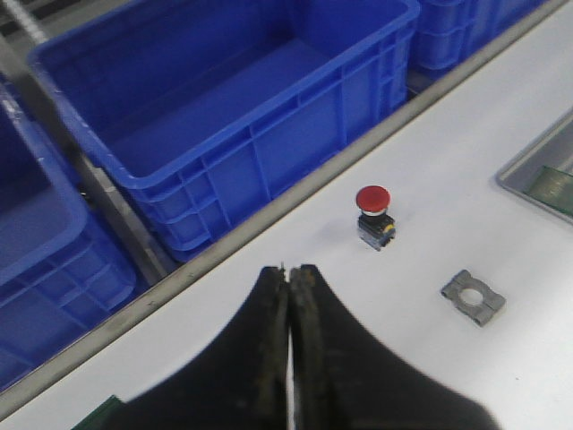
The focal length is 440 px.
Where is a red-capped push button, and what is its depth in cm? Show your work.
Pixel: (372, 199)
Opposite edges: (356, 200), (389, 200)
Apparent size = 389 - 356 = 33 px
True size ~ 3.6 cm
Distance from the camera = focal length * true size / apparent size = 440 * 3.6 / 33 = 48.0 cm
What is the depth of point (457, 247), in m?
0.513
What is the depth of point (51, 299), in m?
0.439
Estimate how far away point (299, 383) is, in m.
0.096
